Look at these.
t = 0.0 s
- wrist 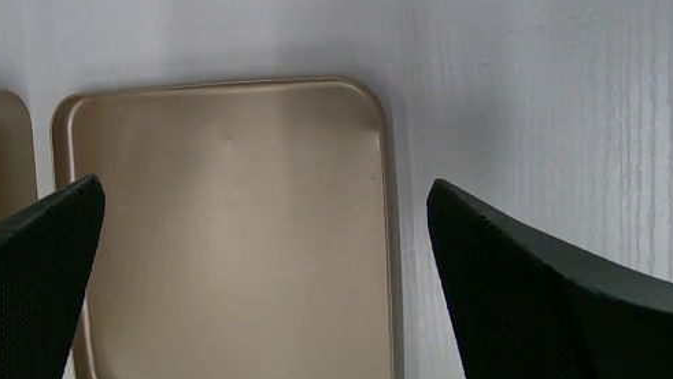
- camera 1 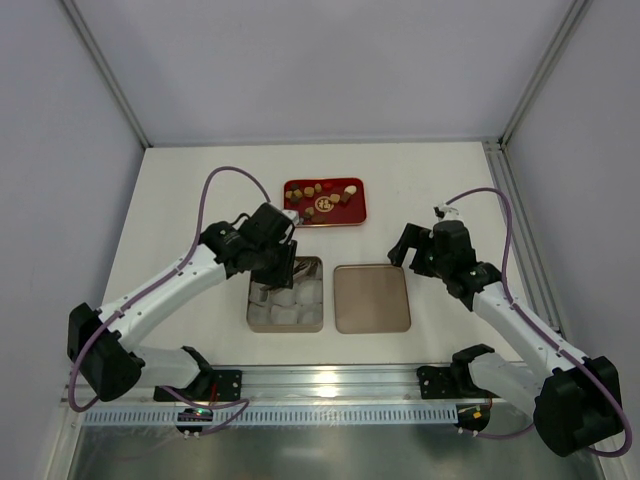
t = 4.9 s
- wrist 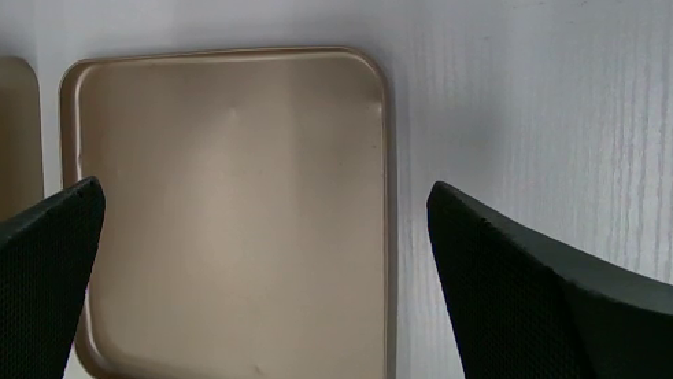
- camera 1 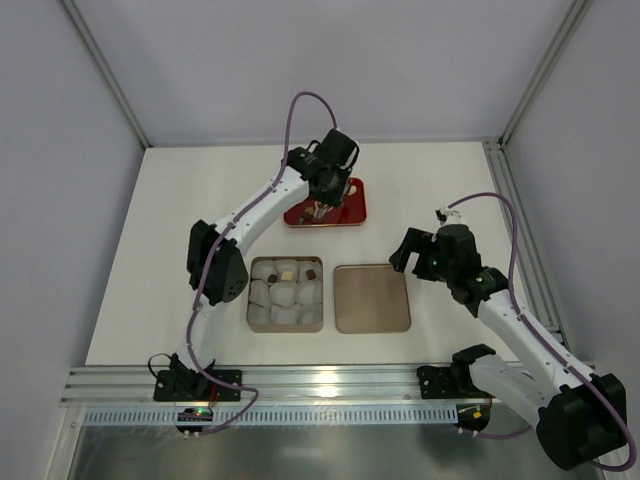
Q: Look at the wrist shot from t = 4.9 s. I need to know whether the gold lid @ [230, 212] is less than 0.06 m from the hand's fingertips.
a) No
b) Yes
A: a
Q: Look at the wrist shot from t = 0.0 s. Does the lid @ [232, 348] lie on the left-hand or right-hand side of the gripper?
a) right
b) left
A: b
